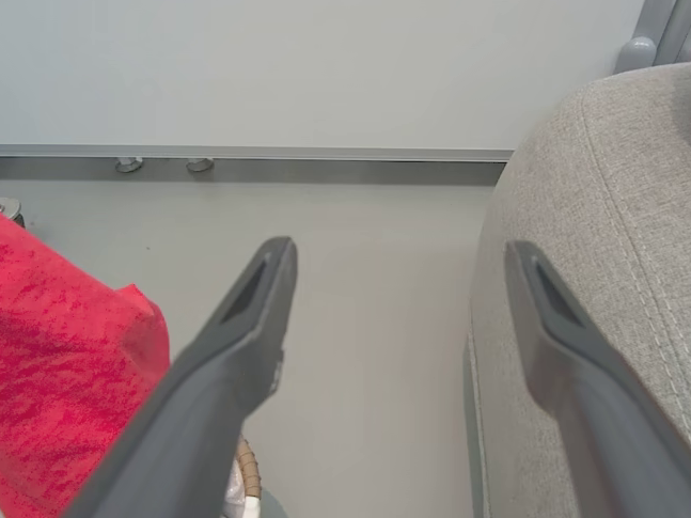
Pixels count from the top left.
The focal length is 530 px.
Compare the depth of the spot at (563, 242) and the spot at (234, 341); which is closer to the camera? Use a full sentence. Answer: Between the spot at (563, 242) and the spot at (234, 341), the lens is nearest to the spot at (234, 341).
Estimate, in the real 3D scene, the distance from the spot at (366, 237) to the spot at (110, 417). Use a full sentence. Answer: A string stretched from the spot at (366, 237) to the spot at (110, 417) would measure 46.7 cm.
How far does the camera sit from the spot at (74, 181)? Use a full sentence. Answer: The range from the camera to the spot at (74, 181) is 78.8 cm.
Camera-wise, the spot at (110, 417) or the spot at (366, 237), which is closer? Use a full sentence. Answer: Weighing the spot at (110, 417) against the spot at (366, 237) for camera distance, the nearer is the spot at (110, 417).
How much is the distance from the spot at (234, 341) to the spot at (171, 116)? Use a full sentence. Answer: In the real scene, the spot at (234, 341) and the spot at (171, 116) are separated by 64.3 cm, point to point.
